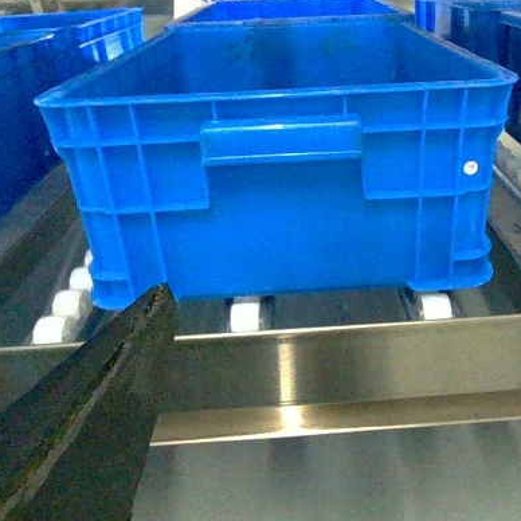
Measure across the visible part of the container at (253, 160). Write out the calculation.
Real size ≈ 29.0 cm
Endpoints: (69, 171), (495, 146)
Apparent size = √((495 - 69)² + (171 - 146)²) = 427 px
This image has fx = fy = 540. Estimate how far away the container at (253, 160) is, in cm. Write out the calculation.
Depth = focal length · real size / apparent size = 540 · 29.0 / 427 = 36.7 cm
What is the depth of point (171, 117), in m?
0.343
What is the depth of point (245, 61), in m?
0.742
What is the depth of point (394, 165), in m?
0.369
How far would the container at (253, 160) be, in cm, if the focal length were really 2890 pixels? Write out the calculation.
Depth = focal length · real size / apparent size = 2890 · 29.0 / 427 = 196.3 cm
